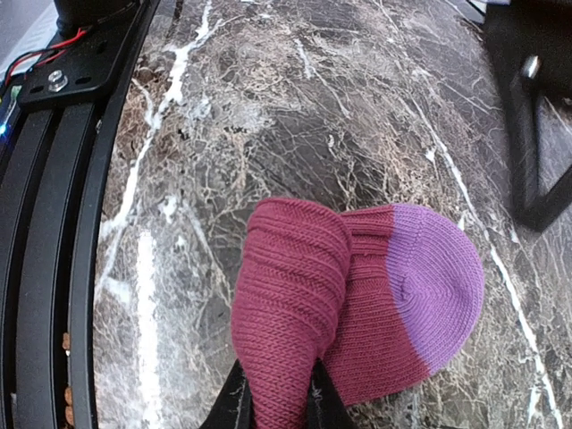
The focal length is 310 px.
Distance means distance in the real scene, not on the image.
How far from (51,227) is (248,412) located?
116 mm

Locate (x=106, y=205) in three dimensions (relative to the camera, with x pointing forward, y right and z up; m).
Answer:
(0.123, -0.077, 0.004)

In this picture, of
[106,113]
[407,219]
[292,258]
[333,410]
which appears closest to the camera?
[333,410]

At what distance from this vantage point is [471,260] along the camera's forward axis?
0.103m

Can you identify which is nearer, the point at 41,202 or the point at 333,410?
the point at 333,410

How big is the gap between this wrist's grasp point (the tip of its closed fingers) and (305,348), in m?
0.025

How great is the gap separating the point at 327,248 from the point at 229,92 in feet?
0.370

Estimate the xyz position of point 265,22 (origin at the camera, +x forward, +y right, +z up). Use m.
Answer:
(0.202, -0.009, 0.147)

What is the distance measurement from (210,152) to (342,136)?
69 millimetres

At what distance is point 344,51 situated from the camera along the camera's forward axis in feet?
0.642

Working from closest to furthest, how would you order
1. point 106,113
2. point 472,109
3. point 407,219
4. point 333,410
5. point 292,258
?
point 333,410 < point 292,258 < point 407,219 < point 106,113 < point 472,109

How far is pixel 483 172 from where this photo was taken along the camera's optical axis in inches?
6.36

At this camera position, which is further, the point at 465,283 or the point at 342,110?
the point at 342,110

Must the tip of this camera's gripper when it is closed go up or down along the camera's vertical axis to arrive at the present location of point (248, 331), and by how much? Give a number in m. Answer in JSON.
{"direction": "up", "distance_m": 0.021}

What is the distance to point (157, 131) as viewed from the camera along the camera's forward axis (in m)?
0.144

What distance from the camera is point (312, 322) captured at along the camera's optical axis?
3.24 inches

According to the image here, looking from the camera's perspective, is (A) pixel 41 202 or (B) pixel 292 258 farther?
(A) pixel 41 202

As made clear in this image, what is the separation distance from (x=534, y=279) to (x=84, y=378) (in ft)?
0.758

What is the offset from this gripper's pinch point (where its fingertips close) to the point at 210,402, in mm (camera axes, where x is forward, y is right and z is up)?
(1, -25, -16)

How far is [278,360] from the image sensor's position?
7.2cm

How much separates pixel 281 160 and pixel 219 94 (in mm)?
56

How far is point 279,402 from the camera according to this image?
0.215ft

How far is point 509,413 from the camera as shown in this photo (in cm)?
9.8

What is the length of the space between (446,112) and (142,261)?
20.4cm

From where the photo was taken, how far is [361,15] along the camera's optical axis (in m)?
0.230

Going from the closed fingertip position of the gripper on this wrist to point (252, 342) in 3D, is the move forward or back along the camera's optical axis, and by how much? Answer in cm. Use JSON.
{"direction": "back", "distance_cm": 1.8}

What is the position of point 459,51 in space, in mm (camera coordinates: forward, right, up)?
(234, 178, 160)
